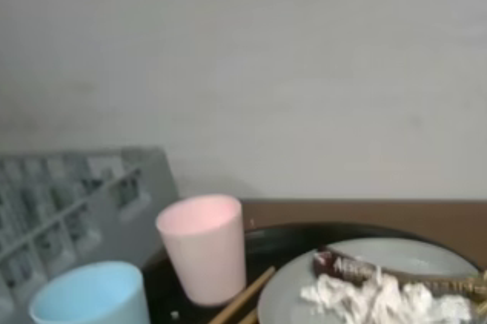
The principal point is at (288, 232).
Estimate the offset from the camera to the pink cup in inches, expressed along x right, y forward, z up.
(-2.7, 17.4, -1.3)
